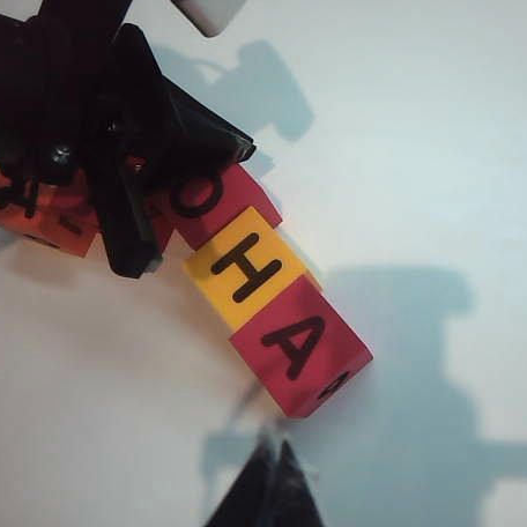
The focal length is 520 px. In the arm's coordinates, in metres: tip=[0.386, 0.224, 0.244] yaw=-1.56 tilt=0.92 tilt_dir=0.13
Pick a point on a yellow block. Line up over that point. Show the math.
Yellow block: pixel (245, 266)
Going straight down, the gripper lands at: (367, 449)
Gap right in the image ≈ -0.060 m
Gap up in the image ≈ 0.089 m
Image right, in the arm's axes = (cos(yaw), sin(yaw)) = (cos(-1.56), sin(-1.56)) = (0.011, -1.000)
Image up, in the arm's axes = (-sin(yaw), cos(yaw)) = (1.000, 0.011)
Move = gap right * image right + gap up * image up = -0.060 * (0.011, -1.000) + 0.089 * (1.000, 0.011) = (0.088, 0.061) m
Goal = tip + move = (0.386, 0.224) + (0.088, 0.061) = (0.474, 0.285) m
Length of the move = sqrt(0.088^2 + 0.061^2) = 0.107 m
Lined up before the move (within 0.02 m)? 0.107 >= 0.02, so no
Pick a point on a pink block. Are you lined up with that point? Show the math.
Pink block: pixel (297, 344)
Going straight down, the gripper lands at: (367, 449)
Gap right in the image ≈ -0.030 m
Gap up in the image ≈ 0.047 m
Image right, in the arm's axes = (cos(yaw), sin(yaw)) = (cos(-1.56), sin(-1.56)) = (0.011, -1.000)
Image up, in the arm's axes = (-sin(yaw), cos(yaw)) = (1.000, 0.011)
Move = gap right * image right + gap up * image up = -0.030 * (0.011, -1.000) + 0.047 * (1.000, 0.011) = (0.047, 0.031) m
Goal = tip + move = (0.386, 0.224) + (0.047, 0.031) = (0.433, 0.255) m
Length of the move = sqrt(0.047^2 + 0.031^2) = 0.056 m
Lined up (within 0.02 m)? 0.056 >= 0.02, so no
